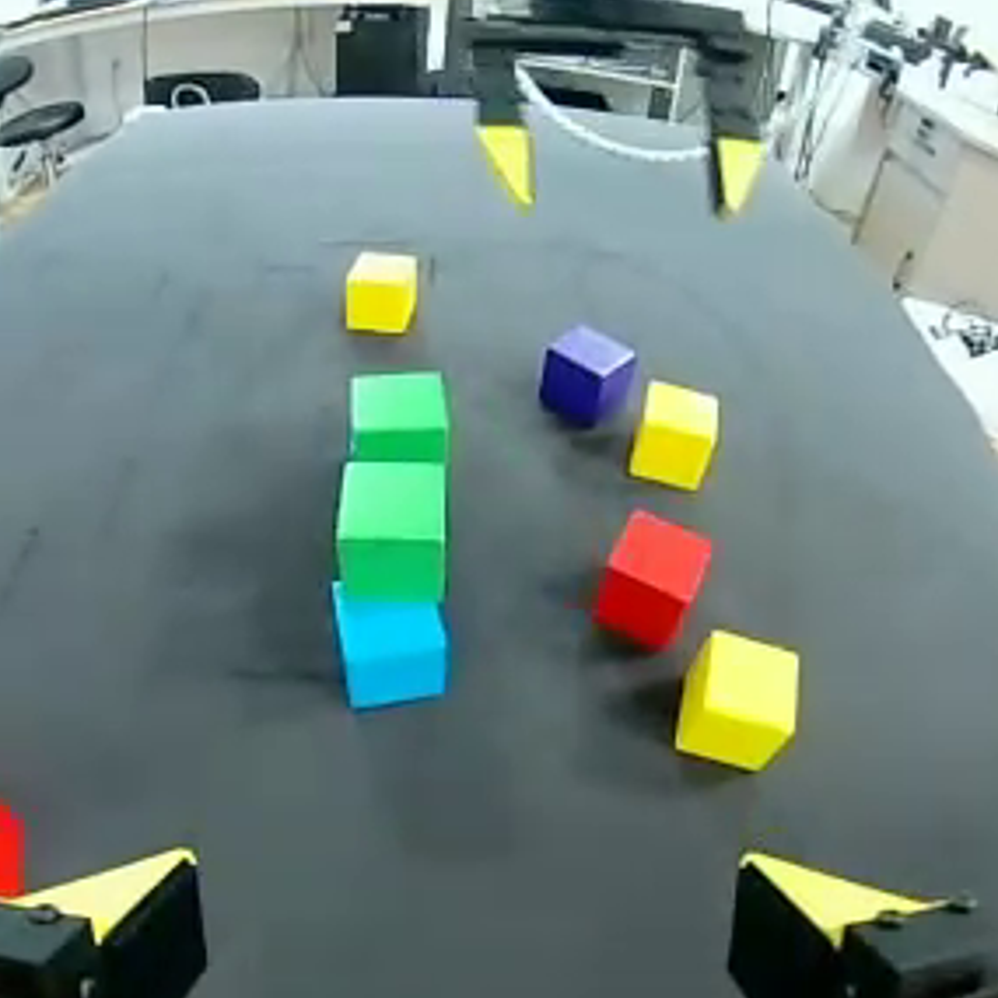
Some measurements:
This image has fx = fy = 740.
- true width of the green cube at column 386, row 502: 3 cm
